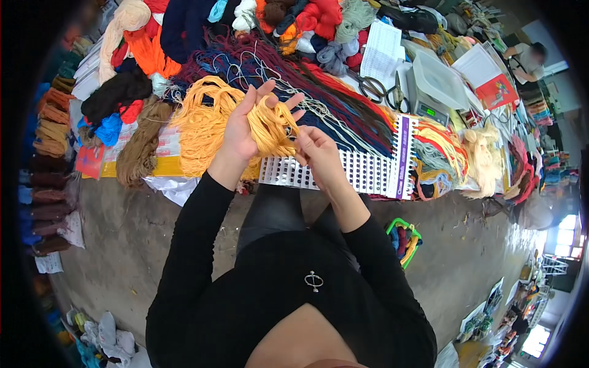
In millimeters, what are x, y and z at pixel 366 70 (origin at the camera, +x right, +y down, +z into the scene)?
(210, -437, 550)

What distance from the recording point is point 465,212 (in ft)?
5.040

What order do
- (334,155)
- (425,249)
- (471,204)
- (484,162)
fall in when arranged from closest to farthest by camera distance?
(334,155) → (484,162) → (425,249) → (471,204)

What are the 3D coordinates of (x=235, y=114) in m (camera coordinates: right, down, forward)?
(-0.116, -0.125, 0.268)

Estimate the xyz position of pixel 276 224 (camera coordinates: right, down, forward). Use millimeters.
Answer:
(-97, 101, 582)

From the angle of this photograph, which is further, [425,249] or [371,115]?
[425,249]

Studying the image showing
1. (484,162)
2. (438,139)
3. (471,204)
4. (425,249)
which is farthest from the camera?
(471,204)

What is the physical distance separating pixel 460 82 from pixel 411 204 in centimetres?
97.5

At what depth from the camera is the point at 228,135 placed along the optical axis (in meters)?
0.280

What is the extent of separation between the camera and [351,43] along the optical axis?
43.3cm

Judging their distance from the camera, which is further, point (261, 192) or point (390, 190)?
point (261, 192)

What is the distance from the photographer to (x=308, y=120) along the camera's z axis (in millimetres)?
467

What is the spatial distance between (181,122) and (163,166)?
0.488ft

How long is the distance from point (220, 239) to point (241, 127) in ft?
3.333

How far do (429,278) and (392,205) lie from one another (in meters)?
0.930

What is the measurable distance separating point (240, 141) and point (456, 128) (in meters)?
0.937

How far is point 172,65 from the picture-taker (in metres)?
0.385

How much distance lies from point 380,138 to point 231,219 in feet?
3.203

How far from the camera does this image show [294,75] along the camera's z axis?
0.461 meters

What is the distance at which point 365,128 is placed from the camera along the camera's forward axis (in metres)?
0.465

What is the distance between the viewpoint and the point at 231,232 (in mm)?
1106

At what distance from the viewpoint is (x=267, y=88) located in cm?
24.7
